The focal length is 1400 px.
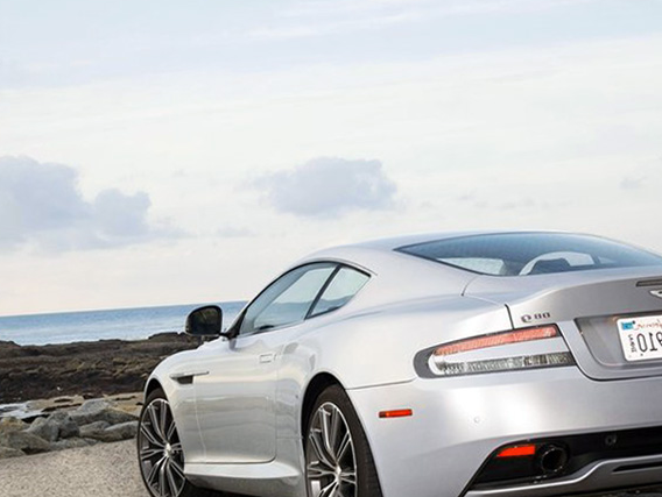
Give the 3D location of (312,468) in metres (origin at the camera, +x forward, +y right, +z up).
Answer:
(6.33, -0.08, -1.00)

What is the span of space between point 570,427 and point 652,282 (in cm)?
71

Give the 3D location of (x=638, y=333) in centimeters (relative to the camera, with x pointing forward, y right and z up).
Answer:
(561, 124, -34)

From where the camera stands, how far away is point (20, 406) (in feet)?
117

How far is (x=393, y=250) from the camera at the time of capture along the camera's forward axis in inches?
258

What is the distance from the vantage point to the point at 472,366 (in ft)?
18.1

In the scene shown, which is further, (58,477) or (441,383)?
(58,477)

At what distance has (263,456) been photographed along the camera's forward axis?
23.0 ft

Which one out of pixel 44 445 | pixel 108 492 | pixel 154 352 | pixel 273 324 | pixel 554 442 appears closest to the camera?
pixel 554 442

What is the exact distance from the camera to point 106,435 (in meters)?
14.4

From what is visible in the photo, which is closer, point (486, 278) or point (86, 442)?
point (486, 278)

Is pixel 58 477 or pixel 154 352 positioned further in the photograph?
pixel 154 352

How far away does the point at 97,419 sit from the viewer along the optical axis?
675 inches

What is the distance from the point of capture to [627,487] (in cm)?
569

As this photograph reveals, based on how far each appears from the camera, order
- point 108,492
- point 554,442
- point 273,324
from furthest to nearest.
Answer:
1. point 108,492
2. point 273,324
3. point 554,442

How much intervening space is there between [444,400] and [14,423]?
13.2m

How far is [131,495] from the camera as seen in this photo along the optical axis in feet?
29.6

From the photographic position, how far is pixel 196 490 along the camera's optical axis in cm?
815

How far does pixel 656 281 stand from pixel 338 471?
1.62 meters

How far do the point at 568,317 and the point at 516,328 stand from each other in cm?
21

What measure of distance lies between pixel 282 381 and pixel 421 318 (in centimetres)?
116

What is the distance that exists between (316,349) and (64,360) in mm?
44641

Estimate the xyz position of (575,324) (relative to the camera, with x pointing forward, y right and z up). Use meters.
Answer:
(5.55, 0.98, -0.30)
